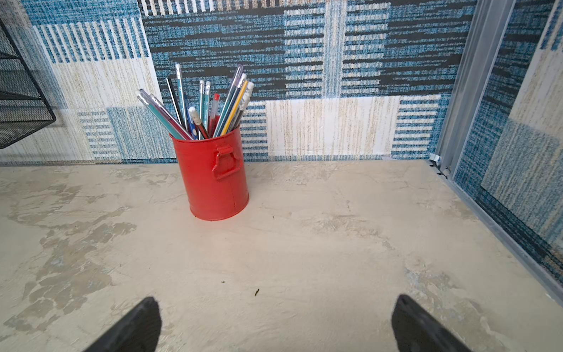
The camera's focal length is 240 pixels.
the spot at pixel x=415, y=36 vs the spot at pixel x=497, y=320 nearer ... spot at pixel x=497, y=320
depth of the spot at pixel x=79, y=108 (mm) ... 493
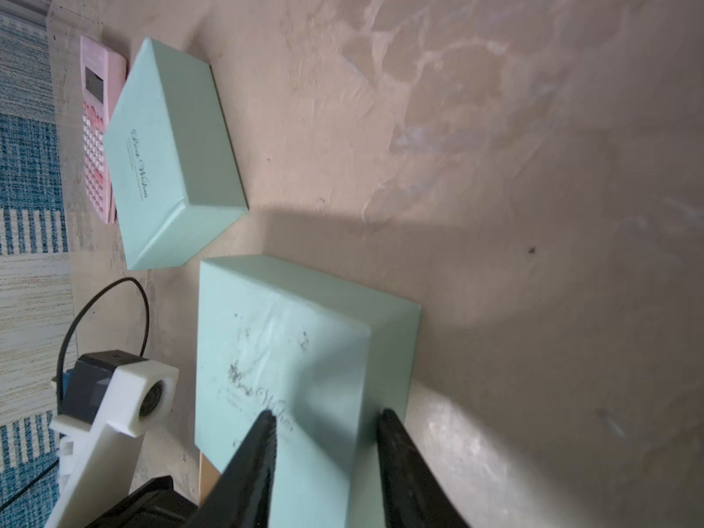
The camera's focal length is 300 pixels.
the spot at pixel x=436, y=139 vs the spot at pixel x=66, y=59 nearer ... spot at pixel x=436, y=139
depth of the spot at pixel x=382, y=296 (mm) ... 113
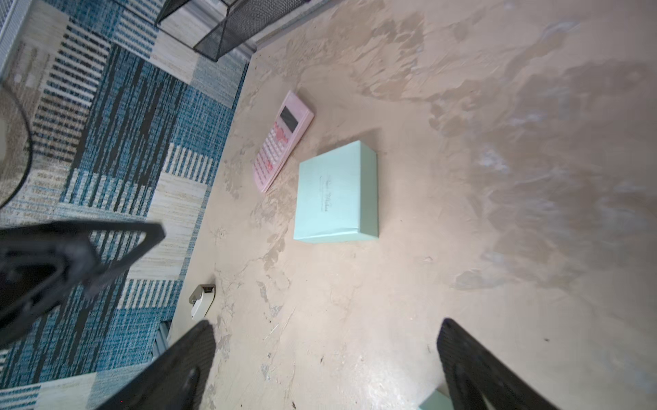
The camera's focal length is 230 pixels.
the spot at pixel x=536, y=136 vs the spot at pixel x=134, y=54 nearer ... spot at pixel x=536, y=136
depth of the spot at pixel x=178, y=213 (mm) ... 601
